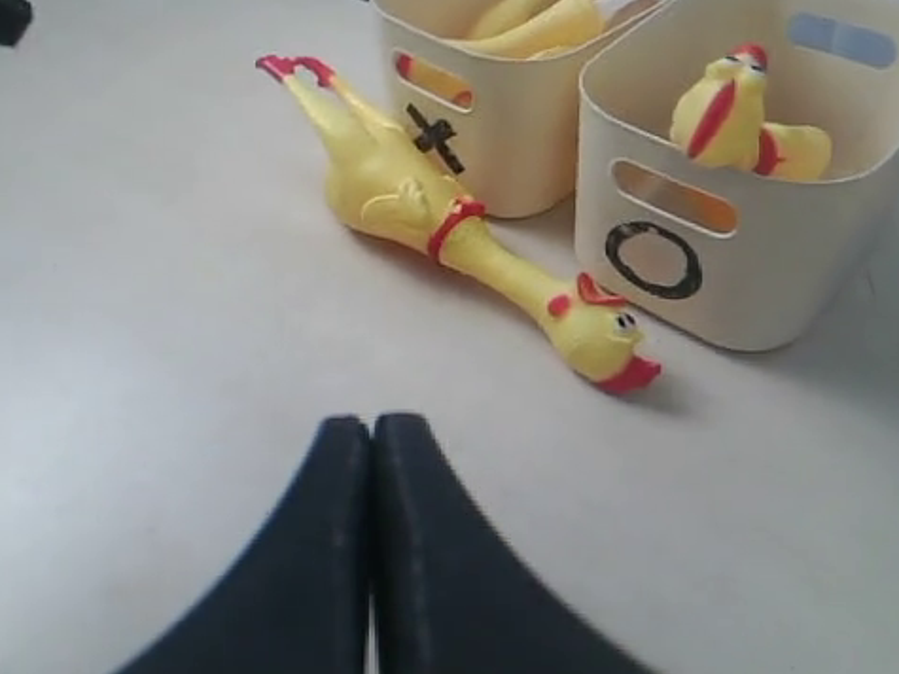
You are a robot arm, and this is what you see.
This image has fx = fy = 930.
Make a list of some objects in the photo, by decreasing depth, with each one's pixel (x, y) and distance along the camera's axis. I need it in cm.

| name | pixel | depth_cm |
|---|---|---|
| yellow rubber chicken | [379, 184] | 62.5 |
| yellow rubber chicken | [720, 122] | 41.4 |

